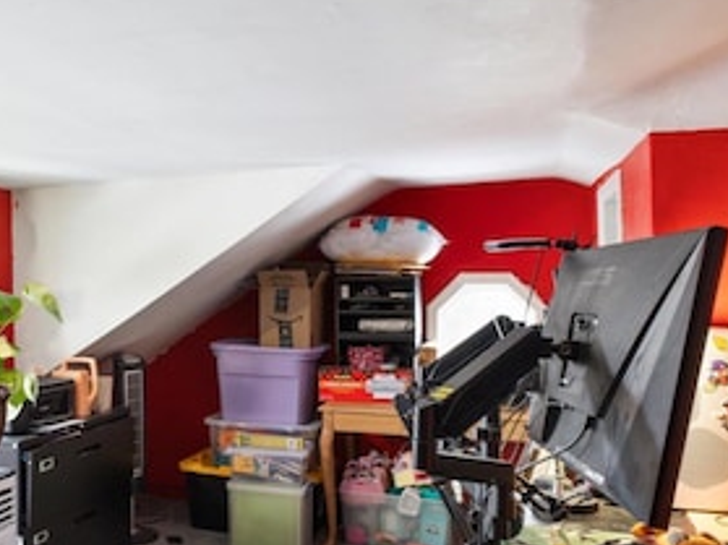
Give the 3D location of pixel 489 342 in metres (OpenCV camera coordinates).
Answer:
(0.25, 0.16, 1.78)

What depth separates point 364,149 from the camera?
11.0 ft

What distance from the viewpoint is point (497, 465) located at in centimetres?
134

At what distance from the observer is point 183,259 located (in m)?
3.73

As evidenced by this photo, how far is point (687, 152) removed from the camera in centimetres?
257

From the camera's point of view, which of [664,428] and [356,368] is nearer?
[664,428]

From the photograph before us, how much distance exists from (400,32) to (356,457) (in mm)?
3012

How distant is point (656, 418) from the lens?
43.2 inches

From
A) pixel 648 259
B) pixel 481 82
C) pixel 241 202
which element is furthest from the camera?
pixel 241 202

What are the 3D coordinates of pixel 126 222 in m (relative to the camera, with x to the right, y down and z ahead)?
(-1.18, -0.25, 3.84)

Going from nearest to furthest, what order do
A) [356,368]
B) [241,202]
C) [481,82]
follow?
[481,82], [241,202], [356,368]

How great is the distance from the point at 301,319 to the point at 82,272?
1.20 metres

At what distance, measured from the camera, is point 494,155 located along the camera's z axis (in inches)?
143

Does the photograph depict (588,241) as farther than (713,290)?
Yes

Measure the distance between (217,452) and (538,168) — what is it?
7.08 ft

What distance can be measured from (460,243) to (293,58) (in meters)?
2.68

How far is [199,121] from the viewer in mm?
2685

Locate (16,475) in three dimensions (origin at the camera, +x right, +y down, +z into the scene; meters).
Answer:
(-1.37, 0.80, 2.88)

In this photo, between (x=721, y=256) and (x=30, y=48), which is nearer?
(x=721, y=256)

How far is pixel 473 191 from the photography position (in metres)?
4.61

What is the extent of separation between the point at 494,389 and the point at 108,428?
2.71 meters

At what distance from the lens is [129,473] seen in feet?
12.6

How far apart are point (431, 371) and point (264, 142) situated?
1646 millimetres
